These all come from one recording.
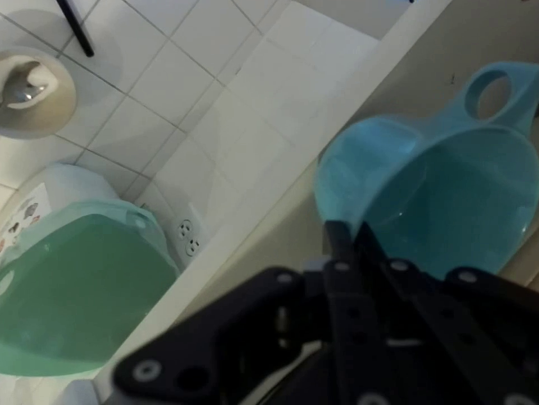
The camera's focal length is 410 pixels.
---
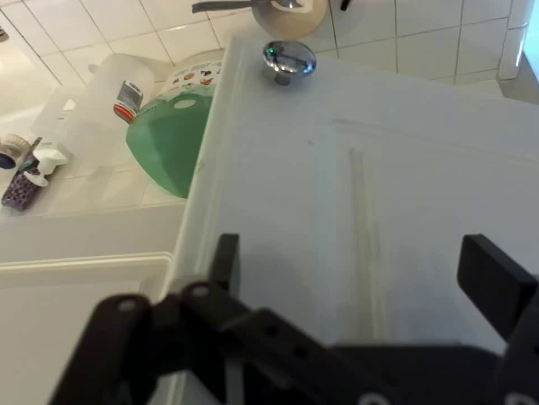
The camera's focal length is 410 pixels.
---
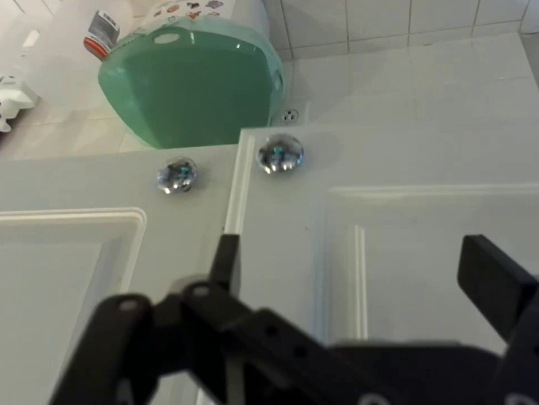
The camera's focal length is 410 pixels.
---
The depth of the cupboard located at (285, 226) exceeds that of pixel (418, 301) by 4 centimeters.
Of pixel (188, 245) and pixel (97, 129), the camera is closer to pixel (188, 245).
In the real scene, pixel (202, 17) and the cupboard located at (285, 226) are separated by 46 centimeters, point to point.
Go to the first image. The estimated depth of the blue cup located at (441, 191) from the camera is 22 centimeters.
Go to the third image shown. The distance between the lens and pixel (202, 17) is 61 centimeters.
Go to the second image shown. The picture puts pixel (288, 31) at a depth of 73 centimeters.
